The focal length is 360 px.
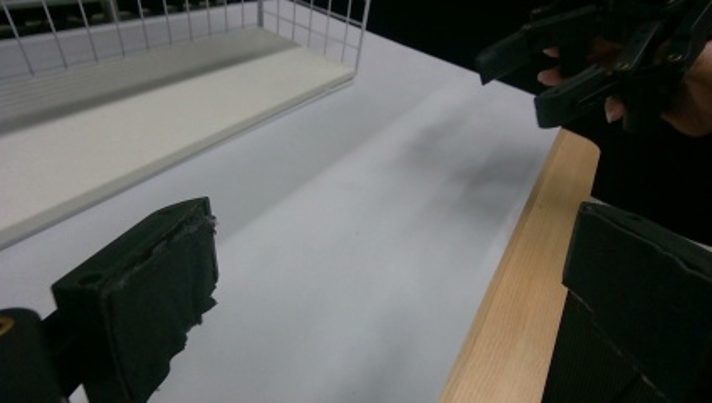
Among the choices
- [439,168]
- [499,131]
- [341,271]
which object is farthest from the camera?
[499,131]

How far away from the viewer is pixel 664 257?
0.067m

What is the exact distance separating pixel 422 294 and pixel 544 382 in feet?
0.290

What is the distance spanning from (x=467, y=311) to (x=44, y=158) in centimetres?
28.3

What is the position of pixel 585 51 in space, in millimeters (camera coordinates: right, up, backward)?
(170, 110, -266)

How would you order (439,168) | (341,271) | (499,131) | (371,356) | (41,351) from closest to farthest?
(41,351) → (371,356) → (341,271) → (439,168) → (499,131)

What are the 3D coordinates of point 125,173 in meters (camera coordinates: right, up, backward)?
(-0.149, 0.018, -0.235)

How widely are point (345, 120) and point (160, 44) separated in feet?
0.732

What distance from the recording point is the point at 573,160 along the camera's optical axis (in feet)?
1.376

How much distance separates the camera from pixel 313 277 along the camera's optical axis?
21.8cm

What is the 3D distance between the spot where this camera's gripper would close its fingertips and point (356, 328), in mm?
108

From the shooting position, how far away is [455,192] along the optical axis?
0.305m

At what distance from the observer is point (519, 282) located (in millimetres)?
268

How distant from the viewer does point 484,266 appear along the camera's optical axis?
0.249 metres

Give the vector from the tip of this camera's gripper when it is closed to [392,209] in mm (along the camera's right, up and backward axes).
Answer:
(18, 0, -163)

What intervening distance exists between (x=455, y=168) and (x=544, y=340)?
0.516 feet

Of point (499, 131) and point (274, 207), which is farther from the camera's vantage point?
point (499, 131)

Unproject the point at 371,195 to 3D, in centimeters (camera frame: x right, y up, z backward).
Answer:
(1.4, 0.4, -28.4)

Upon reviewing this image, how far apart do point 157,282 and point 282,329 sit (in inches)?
5.41

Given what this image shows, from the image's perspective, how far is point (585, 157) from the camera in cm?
43.2

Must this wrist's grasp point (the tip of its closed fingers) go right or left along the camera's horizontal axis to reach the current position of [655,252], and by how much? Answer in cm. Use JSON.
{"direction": "right", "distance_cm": 4.7}

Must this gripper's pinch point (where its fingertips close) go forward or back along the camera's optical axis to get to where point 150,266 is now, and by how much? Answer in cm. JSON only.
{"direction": "back", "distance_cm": 5.0}

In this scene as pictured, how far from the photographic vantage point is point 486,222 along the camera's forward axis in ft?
0.931

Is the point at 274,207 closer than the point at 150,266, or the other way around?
the point at 150,266

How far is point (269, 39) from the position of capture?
0.441 meters

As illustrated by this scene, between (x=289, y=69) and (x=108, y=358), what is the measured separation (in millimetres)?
374

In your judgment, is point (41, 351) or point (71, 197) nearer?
point (41, 351)
